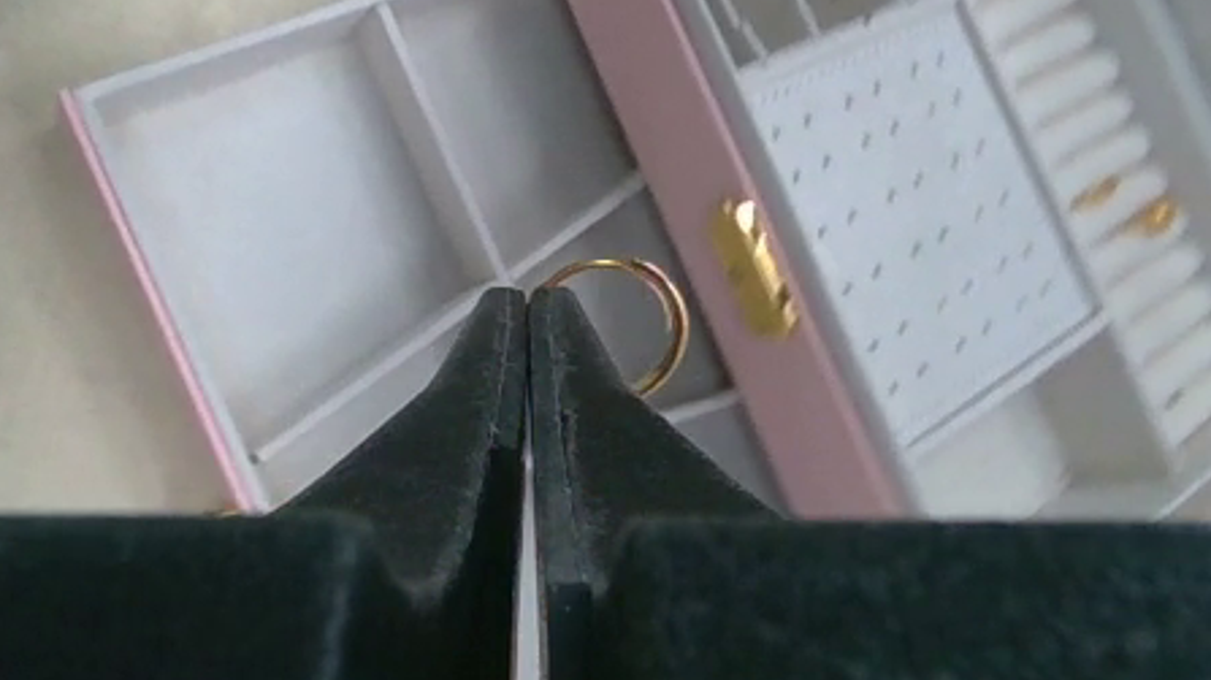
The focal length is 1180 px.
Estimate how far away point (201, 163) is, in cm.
31.1
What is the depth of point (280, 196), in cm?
31.8
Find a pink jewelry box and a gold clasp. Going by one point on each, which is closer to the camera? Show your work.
Pink jewelry box: pixel (1128, 25), depth ~ 37.8 cm
Gold clasp: pixel (735, 226), depth ~ 29.8 cm
Compare the depths: 29.8 < 37.8
Closer: gold clasp
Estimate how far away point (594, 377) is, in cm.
10.9
